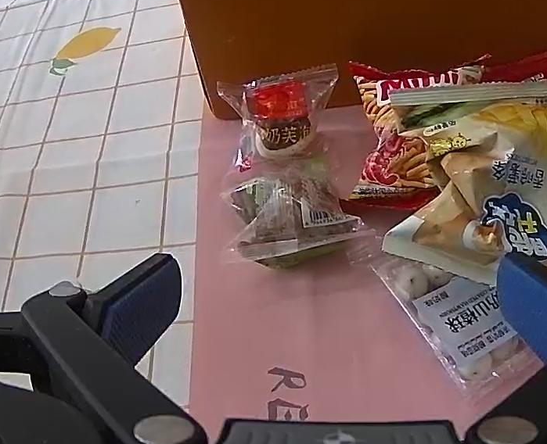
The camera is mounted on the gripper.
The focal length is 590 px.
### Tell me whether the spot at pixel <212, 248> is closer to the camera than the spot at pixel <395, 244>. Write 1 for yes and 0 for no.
0

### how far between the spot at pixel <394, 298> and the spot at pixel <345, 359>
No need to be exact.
39 mm

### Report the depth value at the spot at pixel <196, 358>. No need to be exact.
280 mm

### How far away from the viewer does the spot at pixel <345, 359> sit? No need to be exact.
268 mm

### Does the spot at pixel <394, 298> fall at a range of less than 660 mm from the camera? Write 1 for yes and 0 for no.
1

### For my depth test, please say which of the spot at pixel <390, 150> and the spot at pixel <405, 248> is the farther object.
the spot at pixel <390, 150>

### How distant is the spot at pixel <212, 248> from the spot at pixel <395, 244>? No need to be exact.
116 mm

